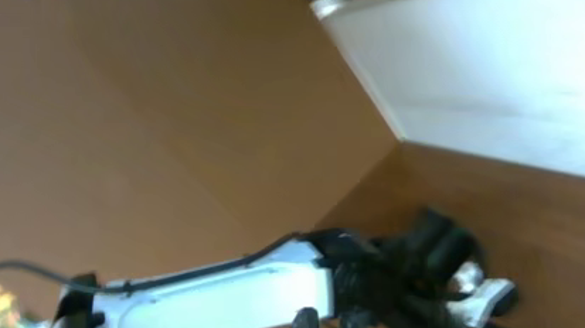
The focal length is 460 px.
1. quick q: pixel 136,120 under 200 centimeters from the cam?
Yes.
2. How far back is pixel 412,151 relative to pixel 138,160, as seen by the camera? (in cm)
Pixel 412,151 sits deeper in the scene than pixel 138,160, by 19.8 centimeters.
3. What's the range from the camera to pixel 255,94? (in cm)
From the lens, pixel 255,94 is about 94.7 centimeters away.
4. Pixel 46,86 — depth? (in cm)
Pixel 46,86 lies at roughly 79.4 centimeters from the camera.
